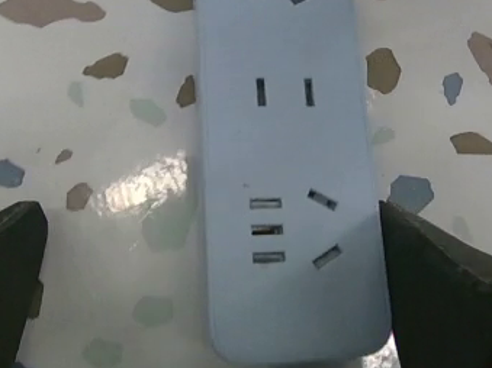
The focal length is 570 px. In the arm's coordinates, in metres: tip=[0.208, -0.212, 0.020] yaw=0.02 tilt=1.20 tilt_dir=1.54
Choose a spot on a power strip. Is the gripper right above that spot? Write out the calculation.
Power strip: pixel (292, 226)
Spot straight below the gripper: (207, 216)
Gap right in the picture ~ 0.019 m
Gap up in the picture ~ -0.004 m
Picture right, in the arm's axes = (cos(yaw), sin(yaw)) = (cos(0.02), sin(0.02)) = (1.000, 0.020)
Picture up, in the arm's axes = (-sin(yaw), cos(yaw)) = (-0.020, 1.000)
Move = gap right * picture right + gap up * picture up = 0.019 * (1.000, 0.020) + (-0.004) * (-0.020, 1.000) = (0.019, -0.004) m
New position = tip + move = (0.208, -0.212) + (0.019, -0.004) = (0.227, -0.216) m
Distance to move = sqrt(0.019**2 + (-0.004)**2) = 0.019 m
Lined up (within 0.02 m)? 0.019 < 0.02, so yes
